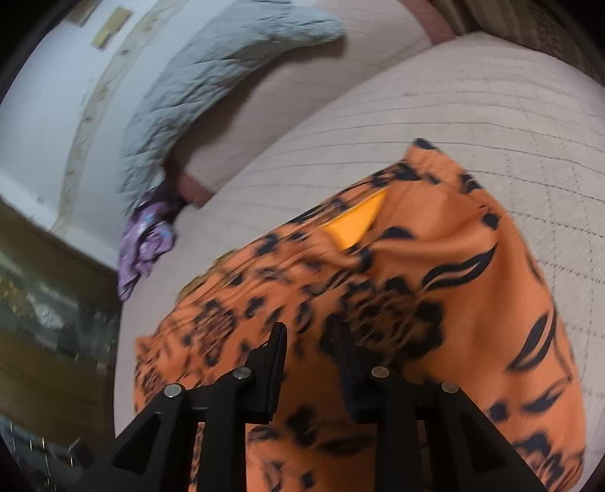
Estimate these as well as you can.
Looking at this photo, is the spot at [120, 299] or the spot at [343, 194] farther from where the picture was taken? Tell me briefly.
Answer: The spot at [120, 299], it's more distant.
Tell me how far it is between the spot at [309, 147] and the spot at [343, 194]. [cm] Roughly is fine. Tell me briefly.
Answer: They're about 18 cm apart.
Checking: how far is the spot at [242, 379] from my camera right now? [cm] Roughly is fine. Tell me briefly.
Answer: That's 7 cm.
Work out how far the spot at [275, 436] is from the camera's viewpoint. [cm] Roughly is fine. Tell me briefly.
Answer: 12 cm.
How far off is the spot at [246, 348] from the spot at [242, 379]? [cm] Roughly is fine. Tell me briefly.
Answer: Looks like 11 cm.
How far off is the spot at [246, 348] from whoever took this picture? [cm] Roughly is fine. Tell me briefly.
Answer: 17 cm.
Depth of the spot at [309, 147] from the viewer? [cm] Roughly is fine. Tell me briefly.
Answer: It's about 31 cm away.
